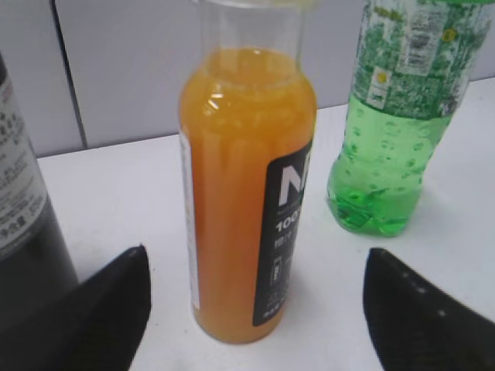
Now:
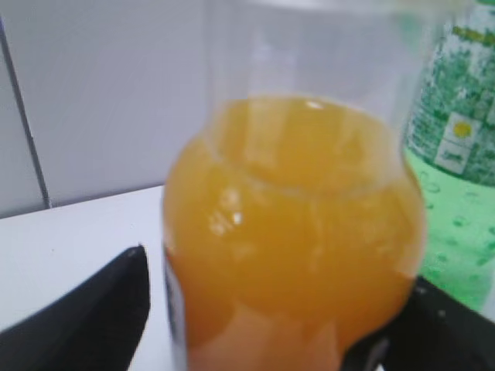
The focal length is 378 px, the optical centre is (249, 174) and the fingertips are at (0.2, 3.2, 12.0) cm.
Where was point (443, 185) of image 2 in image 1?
[372, 117]
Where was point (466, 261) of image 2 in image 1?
[394, 175]
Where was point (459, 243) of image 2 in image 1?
[386, 162]
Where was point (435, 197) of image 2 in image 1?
[368, 127]
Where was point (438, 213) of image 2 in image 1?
[370, 139]
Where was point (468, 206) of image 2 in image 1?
[389, 133]
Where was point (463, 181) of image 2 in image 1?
[384, 114]
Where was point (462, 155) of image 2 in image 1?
[382, 96]
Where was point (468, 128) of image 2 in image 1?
[384, 76]
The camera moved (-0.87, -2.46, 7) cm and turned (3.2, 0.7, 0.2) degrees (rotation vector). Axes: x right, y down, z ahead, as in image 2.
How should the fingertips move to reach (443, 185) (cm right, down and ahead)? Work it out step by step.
Match in image 1: (372, 117)
Lens distortion: small
Without the rotation = (372, 117) rotated by (-3.2, -0.7, -0.2) degrees = (366, 138)
Shift in x = 366 - 443 = -77 px
Pixels from centre = 366 - 249 = 117 px
Depth = (focal length * move right - pixels from centre * move ahead) / shift = (378 * (-0.87) - 117 * 7) / (-77) = (-328.86 - 819) / (-77) = -1147.86 / (-77) = 14.9 cm
Right of the camera: about 7.5 cm
Down from the camera: about 0.4 cm
From the fingertips = (right, down, depth) - fingertips = (7.5, 0.4, 14.9) - (0.2, 3.2, 12.0) = (7.3, -2.8, 2.9) cm
Between the fingers? no
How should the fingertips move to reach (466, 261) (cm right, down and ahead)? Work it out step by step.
Match in image 1: (394, 175)
Lens distortion: small
Without the rotation = (394, 175) rotated by (-3.2, -0.7, -0.2) degrees = (389, 196)
Shift in x = 389 - 466 = -77 px
Pixels from centre = 389 - 249 = 140 px
Depth = (focal length * move right - pixels from centre * move ahead) / shift = (378 * (-0.87) - 140 * 7) / (-77) = (-328.86 - 980) / (-77) = -1308.86 / (-77) = 17.0 cm
Right of the camera: about 9.6 cm
Down from the camera: about 3.9 cm
From the fingertips = (right, down, depth) - fingertips = (9.6, 3.9, 17.0) - (0.2, 3.2, 12.0) = (9.4, 0.7, 5.0) cm
Between the fingers? no
